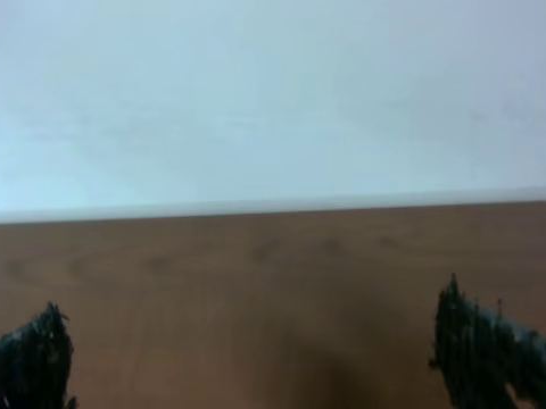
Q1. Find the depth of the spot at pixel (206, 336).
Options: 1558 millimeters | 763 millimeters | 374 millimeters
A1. 374 millimeters

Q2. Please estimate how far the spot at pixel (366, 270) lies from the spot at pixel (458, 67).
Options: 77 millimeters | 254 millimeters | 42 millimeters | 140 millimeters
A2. 254 millimeters

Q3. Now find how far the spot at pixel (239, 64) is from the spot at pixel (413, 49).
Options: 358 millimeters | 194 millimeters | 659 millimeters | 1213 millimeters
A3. 194 millimeters

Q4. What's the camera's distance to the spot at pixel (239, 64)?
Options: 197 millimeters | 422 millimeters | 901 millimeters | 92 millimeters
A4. 422 millimeters

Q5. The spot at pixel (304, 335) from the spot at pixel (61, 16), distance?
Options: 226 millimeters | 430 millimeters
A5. 430 millimeters

